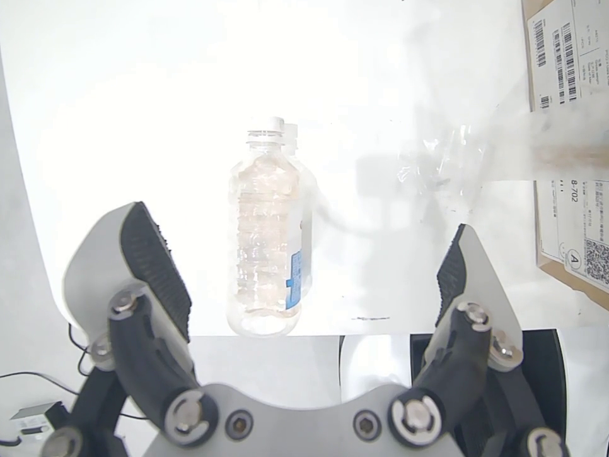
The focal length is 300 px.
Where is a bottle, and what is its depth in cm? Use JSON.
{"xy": [265, 185], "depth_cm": 23.4}
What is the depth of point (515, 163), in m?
0.26
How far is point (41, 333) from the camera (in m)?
1.13
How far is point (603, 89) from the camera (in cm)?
16.8
